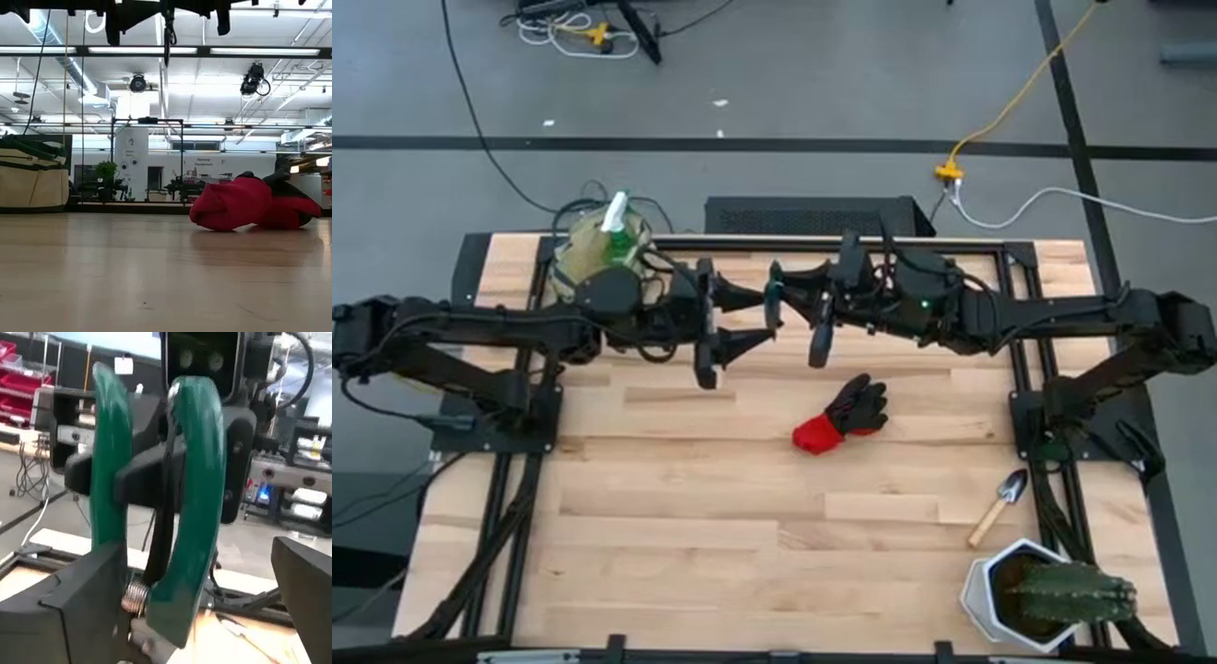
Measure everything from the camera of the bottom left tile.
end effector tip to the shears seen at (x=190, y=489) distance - 27 mm
